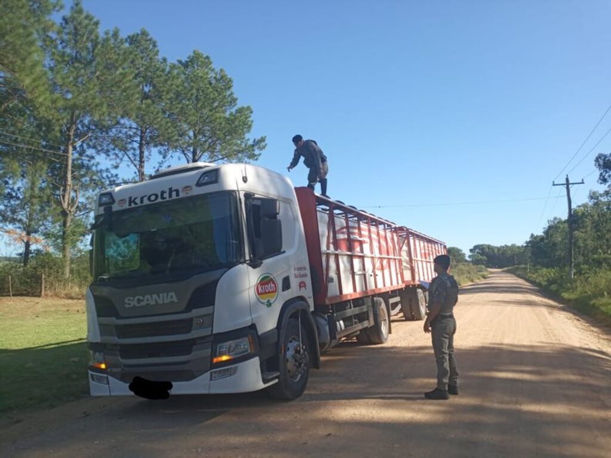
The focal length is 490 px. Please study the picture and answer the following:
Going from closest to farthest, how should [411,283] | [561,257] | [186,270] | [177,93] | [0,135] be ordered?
[186,270]
[411,283]
[0,135]
[177,93]
[561,257]

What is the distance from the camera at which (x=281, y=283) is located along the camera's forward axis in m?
6.36

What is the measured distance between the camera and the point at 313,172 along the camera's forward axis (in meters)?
10.1

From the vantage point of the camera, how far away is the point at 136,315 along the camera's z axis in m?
5.57

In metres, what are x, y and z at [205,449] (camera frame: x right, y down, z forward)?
(-0.98, 2.16, 4.78)

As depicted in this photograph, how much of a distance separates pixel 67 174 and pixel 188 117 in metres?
8.56

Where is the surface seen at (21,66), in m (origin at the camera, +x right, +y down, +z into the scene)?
(-11.41, -6.54, 19.66)

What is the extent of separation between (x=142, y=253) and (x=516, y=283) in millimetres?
55512

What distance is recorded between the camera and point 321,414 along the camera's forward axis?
573 cm

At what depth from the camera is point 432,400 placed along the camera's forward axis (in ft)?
20.4

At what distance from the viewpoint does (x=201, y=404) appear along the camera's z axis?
21.3 feet

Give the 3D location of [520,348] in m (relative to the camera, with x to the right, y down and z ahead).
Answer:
(4.47, 2.49, 10.17)

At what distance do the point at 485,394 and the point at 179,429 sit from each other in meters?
3.98

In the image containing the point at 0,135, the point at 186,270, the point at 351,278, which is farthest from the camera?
the point at 0,135

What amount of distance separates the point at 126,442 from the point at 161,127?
2895 centimetres

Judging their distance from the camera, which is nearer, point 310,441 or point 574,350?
point 310,441

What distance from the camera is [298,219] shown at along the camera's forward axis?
7.43m

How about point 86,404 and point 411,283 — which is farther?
point 411,283

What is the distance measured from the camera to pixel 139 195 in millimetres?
6246

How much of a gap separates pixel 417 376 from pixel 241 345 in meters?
3.38

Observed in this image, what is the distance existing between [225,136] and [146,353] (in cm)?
2944

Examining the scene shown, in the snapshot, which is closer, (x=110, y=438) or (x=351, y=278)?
(x=110, y=438)

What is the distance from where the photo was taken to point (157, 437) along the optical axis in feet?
17.1
